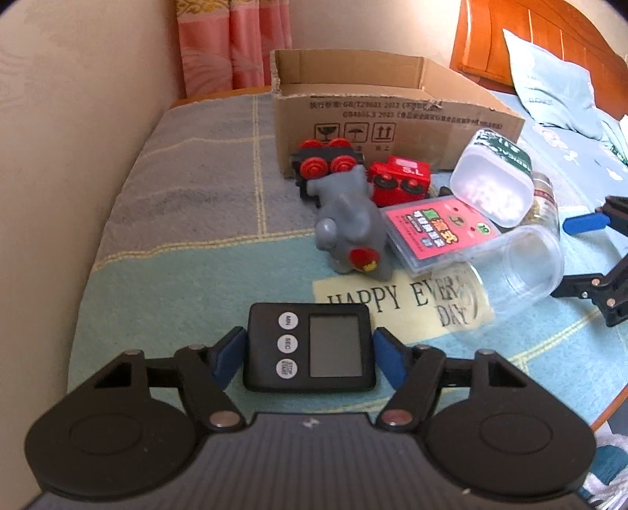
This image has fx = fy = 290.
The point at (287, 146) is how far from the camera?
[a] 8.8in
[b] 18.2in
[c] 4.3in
[a] 8.8in
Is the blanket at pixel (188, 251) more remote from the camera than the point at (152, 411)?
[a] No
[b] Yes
[b] Yes
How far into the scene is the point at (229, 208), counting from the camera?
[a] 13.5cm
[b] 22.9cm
[b] 22.9cm
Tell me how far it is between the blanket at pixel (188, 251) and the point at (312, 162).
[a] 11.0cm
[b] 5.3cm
[a] 11.0cm
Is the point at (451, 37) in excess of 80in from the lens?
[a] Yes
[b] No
[b] No
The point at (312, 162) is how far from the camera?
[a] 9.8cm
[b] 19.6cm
[b] 19.6cm
